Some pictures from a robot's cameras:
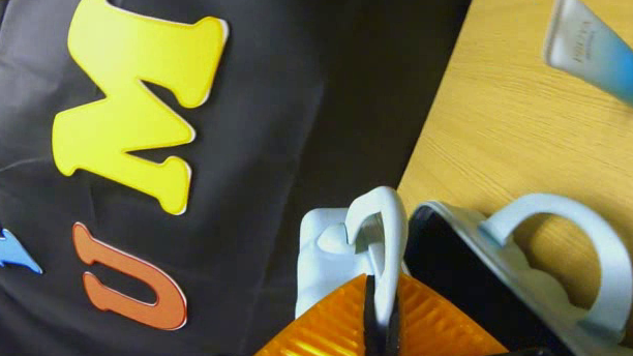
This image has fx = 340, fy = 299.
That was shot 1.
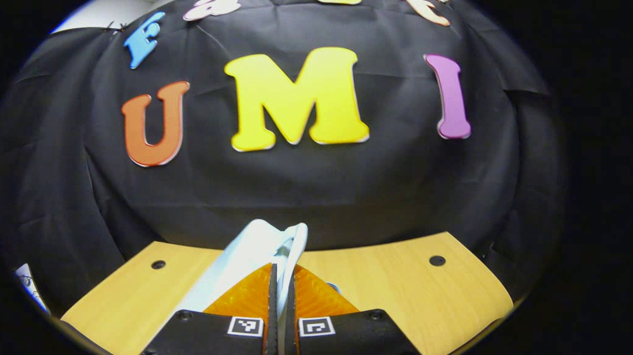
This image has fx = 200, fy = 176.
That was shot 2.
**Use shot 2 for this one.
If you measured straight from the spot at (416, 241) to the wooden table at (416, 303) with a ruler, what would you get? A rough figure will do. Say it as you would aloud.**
Two hundred sixty-four millimetres

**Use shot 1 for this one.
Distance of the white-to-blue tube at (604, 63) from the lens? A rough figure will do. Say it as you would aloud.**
One hundred thirteen millimetres

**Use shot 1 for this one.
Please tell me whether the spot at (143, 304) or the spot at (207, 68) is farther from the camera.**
The spot at (143, 304)

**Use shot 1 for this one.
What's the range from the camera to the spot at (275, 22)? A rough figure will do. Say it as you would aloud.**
Four hundred eighteen millimetres

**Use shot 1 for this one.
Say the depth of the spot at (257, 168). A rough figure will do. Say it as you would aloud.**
Five hundred six millimetres

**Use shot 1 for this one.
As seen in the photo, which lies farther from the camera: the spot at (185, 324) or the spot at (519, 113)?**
The spot at (185, 324)

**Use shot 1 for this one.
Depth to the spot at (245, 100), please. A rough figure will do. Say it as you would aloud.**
Four hundred sixty-five millimetres

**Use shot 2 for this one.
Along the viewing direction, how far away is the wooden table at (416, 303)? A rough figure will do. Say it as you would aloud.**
Two hundred ninety-four millimetres

